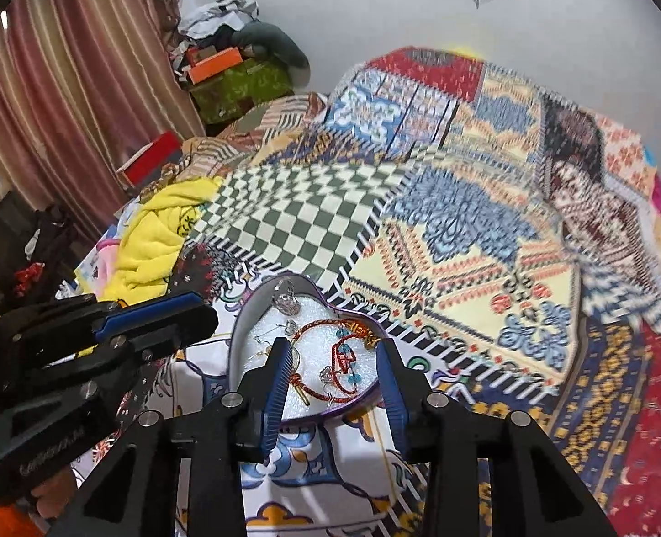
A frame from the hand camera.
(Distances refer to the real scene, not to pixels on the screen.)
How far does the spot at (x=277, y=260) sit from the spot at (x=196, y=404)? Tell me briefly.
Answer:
Around 0.133 m.
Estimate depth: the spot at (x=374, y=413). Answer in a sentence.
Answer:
It's 0.155 m away.
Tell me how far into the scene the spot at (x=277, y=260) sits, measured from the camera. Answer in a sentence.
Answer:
Its depth is about 0.234 m.
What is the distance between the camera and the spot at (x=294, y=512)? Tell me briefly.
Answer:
0.119 m from the camera.
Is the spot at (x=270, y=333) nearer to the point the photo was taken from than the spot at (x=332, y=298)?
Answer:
yes
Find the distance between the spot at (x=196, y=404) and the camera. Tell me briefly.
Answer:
0.167 m.
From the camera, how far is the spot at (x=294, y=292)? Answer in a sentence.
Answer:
It's about 0.187 m away.
